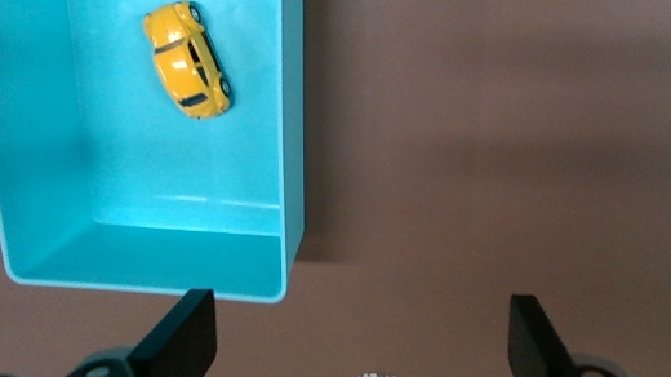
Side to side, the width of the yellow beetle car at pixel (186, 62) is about 4.9 cm.
